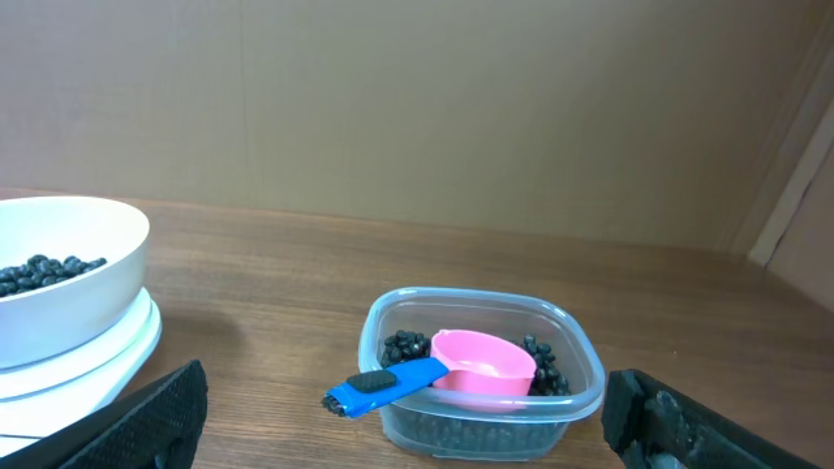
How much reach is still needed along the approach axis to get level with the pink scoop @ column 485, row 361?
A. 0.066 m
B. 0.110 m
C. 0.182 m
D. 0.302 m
C
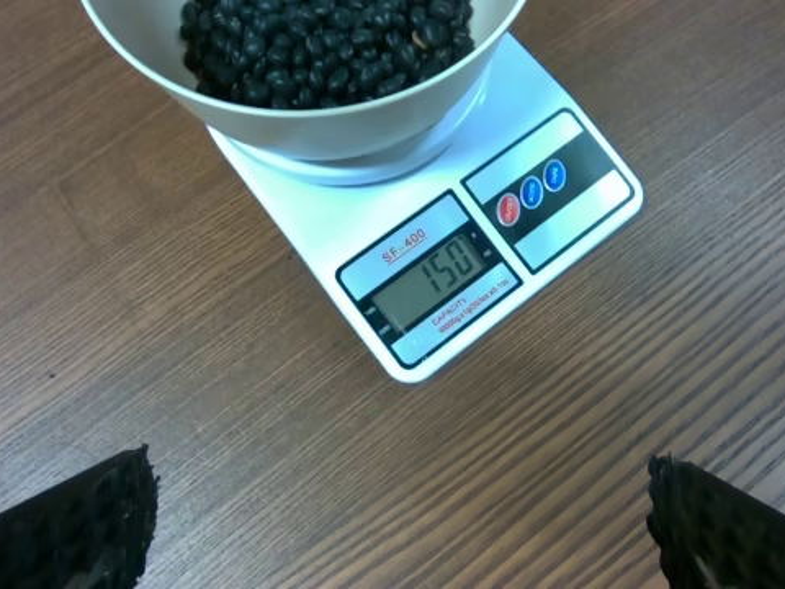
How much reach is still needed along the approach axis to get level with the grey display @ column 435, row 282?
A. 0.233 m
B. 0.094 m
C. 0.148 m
C
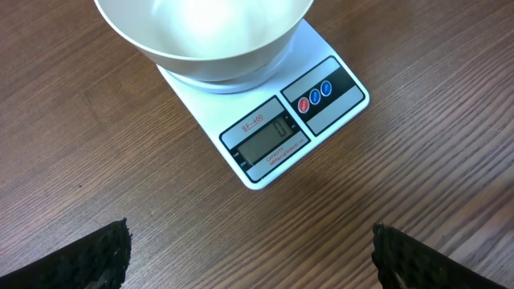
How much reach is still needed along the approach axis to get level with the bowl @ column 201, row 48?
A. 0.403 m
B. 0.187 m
B
